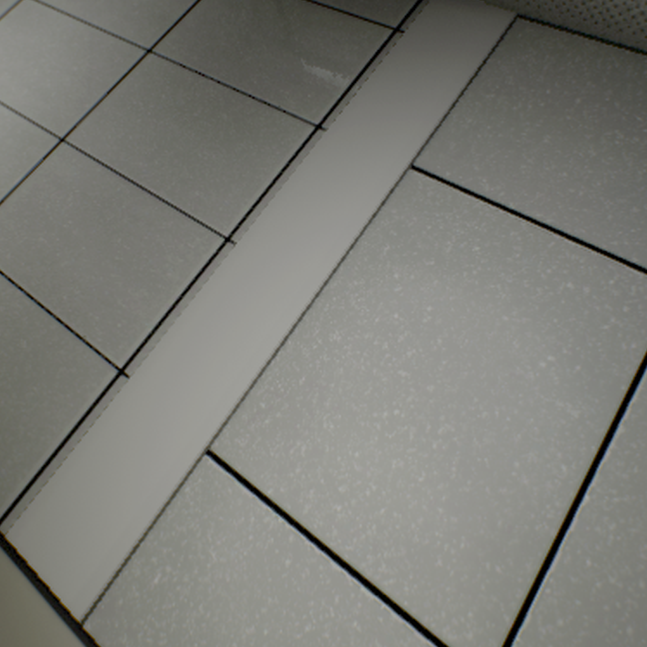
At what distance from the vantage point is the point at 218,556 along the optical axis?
1.38m

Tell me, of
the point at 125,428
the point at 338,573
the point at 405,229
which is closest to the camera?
the point at 338,573

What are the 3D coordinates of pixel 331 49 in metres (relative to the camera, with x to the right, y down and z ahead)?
(0.03, -0.99, 1.86)

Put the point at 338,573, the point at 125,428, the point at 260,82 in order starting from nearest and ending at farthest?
the point at 338,573 < the point at 125,428 < the point at 260,82

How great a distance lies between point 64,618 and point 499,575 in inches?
38.2

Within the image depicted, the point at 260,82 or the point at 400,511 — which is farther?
the point at 260,82

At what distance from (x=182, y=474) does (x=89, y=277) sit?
689 mm

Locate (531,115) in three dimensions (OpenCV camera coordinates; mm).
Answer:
(638, -648, 1661)

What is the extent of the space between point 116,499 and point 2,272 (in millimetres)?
853

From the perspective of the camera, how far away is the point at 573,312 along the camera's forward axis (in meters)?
1.45

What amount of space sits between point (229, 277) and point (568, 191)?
3.26 ft

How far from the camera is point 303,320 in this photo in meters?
1.55

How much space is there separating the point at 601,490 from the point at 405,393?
0.46 metres

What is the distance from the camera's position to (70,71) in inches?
79.4

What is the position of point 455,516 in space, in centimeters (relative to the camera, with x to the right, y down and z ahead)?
(29, 42, 134)

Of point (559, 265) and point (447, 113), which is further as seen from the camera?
point (447, 113)

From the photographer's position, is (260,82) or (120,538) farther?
(260,82)

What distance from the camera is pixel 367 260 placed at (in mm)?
1578

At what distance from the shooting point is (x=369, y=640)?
1293 millimetres

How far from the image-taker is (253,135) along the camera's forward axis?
178 centimetres

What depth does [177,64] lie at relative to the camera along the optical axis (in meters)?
1.94

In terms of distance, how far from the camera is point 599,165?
1575mm

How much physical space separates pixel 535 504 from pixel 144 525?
908 mm
